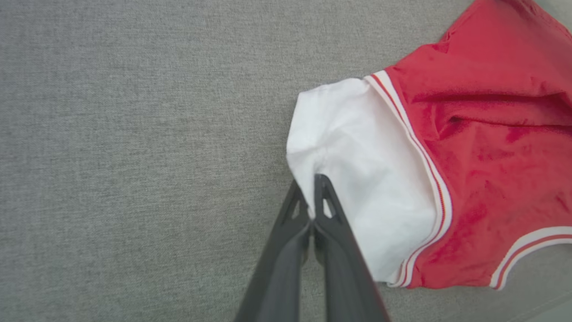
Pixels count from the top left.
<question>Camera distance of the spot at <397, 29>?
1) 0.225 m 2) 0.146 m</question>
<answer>1</answer>
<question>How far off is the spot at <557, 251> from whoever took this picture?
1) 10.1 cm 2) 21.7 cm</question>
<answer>2</answer>
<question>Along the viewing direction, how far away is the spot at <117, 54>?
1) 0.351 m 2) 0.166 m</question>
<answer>2</answer>
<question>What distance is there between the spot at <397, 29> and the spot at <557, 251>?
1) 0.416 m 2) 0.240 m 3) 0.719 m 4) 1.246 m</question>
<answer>2</answer>
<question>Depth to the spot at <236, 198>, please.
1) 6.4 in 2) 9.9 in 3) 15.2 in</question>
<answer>1</answer>
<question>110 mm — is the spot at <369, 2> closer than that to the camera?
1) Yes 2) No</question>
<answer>2</answer>
